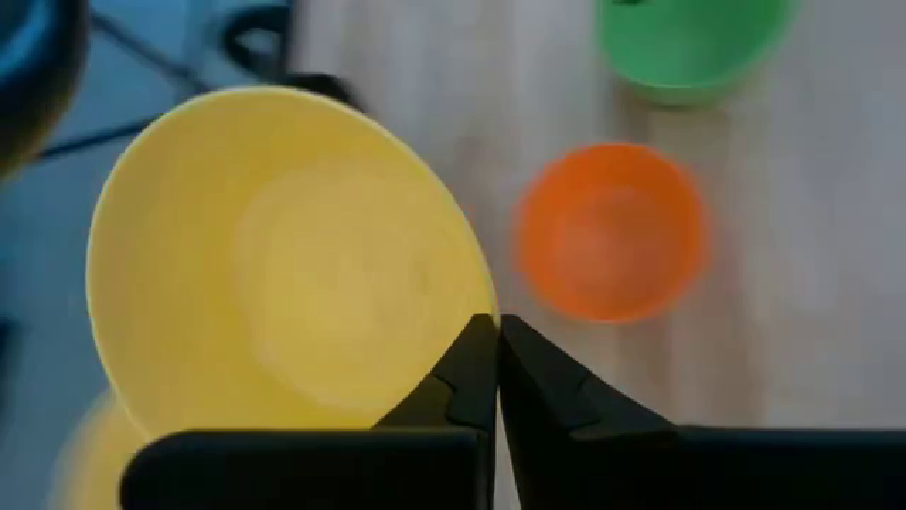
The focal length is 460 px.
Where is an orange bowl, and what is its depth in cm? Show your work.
Pixel: (612, 211)
Opposite edges: (517, 232), (704, 232)
Size in pixels = 704 - 517 = 187 px
Actual size ≈ 12.6 cm
Depth = focal length * actual size / size in pixels = 460 * 12.6 / 187 = 31.0 cm
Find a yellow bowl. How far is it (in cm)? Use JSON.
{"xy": [288, 276], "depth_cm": 16.4}
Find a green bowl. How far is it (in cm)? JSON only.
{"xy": [684, 44], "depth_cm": 34.5}
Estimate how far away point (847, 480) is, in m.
0.036
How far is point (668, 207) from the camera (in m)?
0.322
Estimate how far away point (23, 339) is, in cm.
216.5
